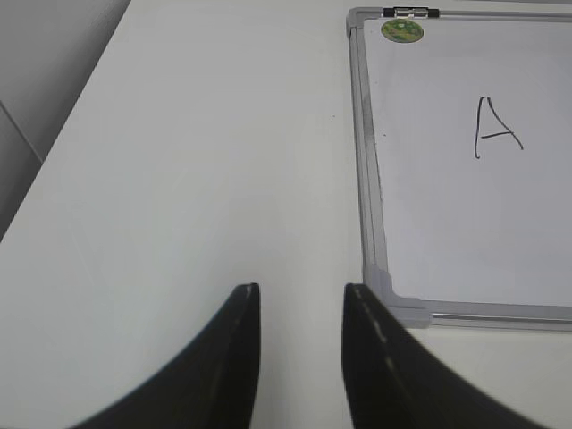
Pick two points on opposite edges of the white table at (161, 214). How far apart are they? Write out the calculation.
Actual span: about 31.7 cm
Endpoints: (18, 214), (357, 214)
Span in the image = 357 - 18 = 339 px
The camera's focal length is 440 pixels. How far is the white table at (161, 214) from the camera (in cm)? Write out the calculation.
Distance = focal length * actual span / span in the image = 440 * 31.7 / 339 = 41.1 cm
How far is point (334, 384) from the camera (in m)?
0.322
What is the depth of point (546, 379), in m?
0.325
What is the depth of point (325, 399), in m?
0.316
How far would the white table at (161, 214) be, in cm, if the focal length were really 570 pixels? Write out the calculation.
Distance = focal length * actual span / span in the image = 570 * 31.7 / 339 = 53.3 cm
